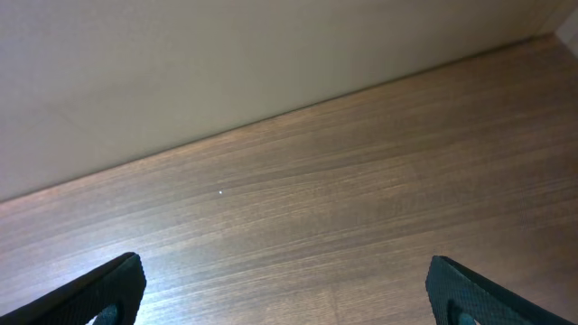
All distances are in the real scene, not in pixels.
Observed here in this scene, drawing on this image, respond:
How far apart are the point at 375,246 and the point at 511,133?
0.28m

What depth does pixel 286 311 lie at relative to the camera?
394 mm

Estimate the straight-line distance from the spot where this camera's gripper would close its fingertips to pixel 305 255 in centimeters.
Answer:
34.0

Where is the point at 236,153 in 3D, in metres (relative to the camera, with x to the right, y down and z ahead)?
(-0.086, -0.013, 0.502)

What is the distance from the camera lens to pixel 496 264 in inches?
14.90

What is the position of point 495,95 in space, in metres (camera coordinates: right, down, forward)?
(0.341, -0.109, 0.473)

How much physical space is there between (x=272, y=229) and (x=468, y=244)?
27.2 cm

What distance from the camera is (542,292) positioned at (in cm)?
35.9

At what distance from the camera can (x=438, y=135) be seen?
18.10 inches

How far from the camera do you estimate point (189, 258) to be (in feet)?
1.46

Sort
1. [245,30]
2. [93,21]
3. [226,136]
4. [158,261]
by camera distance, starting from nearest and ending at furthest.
[93,21], [245,30], [158,261], [226,136]

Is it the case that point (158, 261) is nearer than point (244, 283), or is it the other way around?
point (244, 283)

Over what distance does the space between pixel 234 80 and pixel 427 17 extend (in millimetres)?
283

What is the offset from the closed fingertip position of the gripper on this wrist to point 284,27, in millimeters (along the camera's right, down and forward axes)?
(-2, -199, 263)

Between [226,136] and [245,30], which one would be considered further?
[226,136]

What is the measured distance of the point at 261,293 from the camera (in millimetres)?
407

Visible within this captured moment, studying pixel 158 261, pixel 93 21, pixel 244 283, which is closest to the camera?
pixel 93 21

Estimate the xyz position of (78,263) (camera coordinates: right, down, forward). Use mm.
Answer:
(-336, 164, 469)

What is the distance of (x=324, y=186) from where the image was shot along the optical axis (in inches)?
17.94

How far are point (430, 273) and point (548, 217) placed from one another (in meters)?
0.43

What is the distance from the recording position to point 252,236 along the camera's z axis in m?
0.44

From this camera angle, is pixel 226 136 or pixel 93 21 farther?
pixel 226 136

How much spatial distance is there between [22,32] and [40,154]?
245mm

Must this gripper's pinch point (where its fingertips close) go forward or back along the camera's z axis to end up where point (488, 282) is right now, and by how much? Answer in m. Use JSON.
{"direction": "back", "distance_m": 0.022}

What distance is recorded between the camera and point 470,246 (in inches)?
15.40

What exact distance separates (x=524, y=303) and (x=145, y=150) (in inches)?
21.58

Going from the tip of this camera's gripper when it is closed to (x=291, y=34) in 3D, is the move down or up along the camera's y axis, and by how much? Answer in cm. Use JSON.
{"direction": "up", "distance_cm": 19.6}
